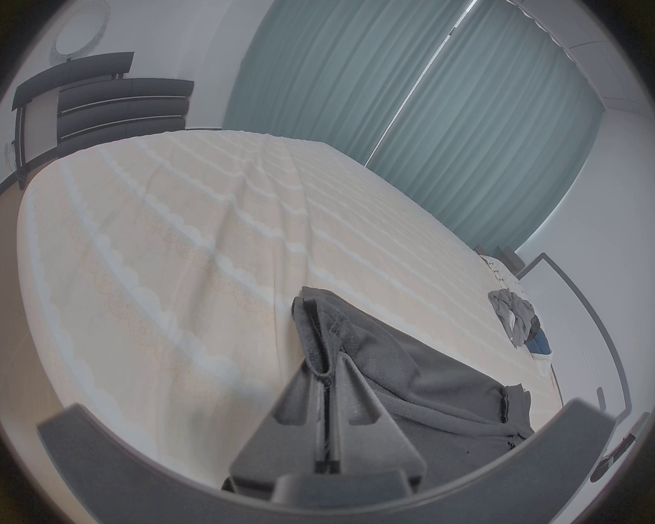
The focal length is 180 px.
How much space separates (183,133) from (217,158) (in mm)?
172

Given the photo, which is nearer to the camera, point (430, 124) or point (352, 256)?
point (352, 256)

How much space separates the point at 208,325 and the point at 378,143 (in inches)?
63.98

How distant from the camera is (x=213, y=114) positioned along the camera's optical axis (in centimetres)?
133.6

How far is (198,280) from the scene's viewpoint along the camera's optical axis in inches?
5.13

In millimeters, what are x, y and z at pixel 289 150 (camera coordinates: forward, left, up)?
(554, 130, 384)

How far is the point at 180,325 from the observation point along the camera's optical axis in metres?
0.102

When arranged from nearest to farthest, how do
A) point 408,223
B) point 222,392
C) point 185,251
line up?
point 222,392, point 185,251, point 408,223

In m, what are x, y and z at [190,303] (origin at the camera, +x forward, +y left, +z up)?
(0.115, 0.104, -0.032)

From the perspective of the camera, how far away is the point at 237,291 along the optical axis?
147mm

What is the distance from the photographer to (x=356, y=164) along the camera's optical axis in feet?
3.520

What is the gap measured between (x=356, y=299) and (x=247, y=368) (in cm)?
14.3

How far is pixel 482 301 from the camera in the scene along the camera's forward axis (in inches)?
18.58

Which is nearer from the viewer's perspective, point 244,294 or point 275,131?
point 244,294

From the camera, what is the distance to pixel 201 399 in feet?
0.259

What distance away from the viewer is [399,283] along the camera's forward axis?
0.937ft

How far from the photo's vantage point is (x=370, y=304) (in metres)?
0.220

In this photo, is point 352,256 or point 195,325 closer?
point 195,325

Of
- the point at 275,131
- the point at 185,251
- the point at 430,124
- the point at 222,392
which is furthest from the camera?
the point at 275,131

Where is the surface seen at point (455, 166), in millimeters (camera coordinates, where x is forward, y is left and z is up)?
(1175, -1038, 770)

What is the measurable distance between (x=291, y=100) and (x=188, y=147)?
1564mm

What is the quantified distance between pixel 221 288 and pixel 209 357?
5.9 cm

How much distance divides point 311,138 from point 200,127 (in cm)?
117.9
